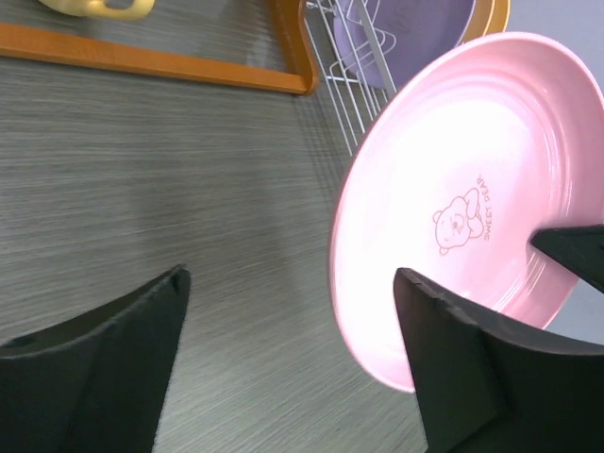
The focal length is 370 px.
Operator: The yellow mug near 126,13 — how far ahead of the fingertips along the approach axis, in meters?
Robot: Approx. 0.189 m.
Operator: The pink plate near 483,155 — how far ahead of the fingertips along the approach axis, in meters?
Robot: Approx. 0.080 m.
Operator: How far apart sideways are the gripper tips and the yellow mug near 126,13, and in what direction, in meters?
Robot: 0.114 m left.
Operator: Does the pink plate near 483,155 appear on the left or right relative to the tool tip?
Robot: Right.
